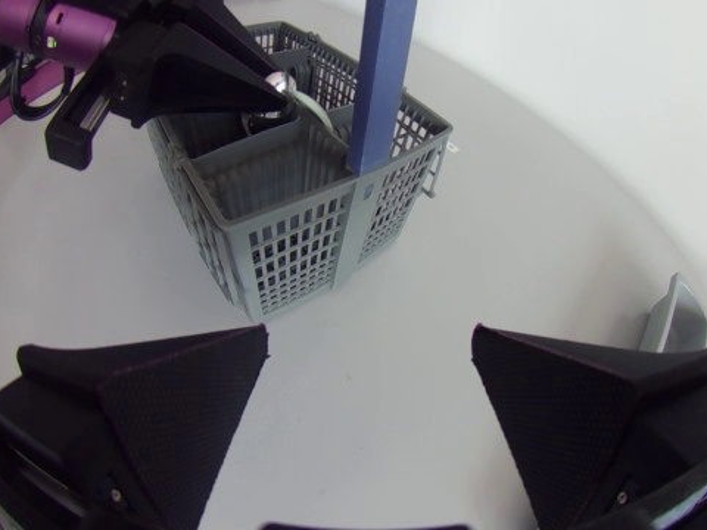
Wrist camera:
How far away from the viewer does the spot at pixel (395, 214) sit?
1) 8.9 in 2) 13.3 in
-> 1
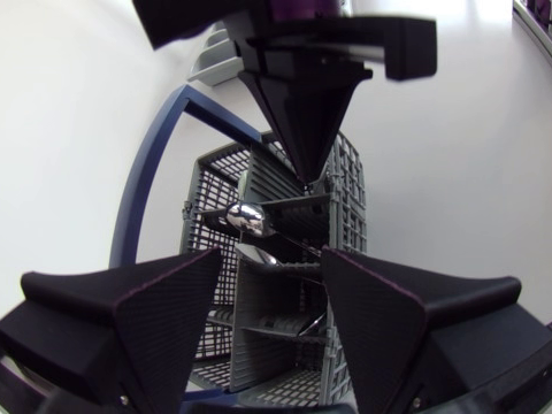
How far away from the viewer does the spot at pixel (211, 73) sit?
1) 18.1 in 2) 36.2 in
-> 1
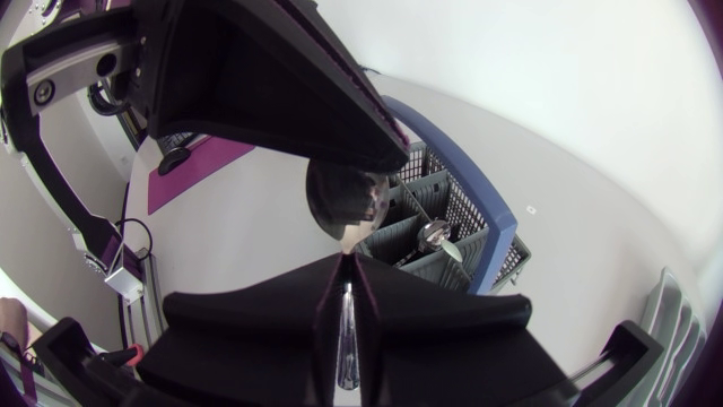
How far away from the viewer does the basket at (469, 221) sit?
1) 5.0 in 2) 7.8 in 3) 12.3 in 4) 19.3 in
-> 3
